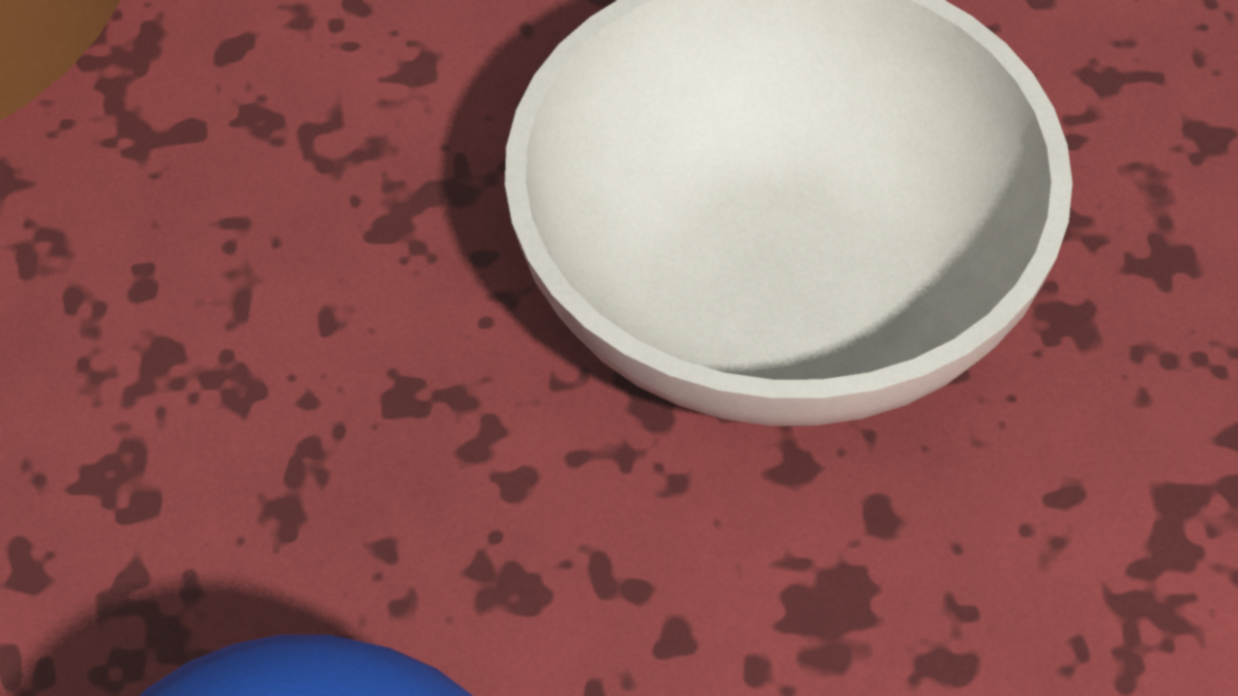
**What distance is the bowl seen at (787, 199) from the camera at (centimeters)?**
38.8 centimetres

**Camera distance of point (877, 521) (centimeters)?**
35.8 centimetres

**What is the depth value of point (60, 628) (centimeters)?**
34.9 centimetres

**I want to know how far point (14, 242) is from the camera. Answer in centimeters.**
38.9 centimetres

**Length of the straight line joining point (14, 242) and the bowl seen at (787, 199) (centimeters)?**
12.1 centimetres

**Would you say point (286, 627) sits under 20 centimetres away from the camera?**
No

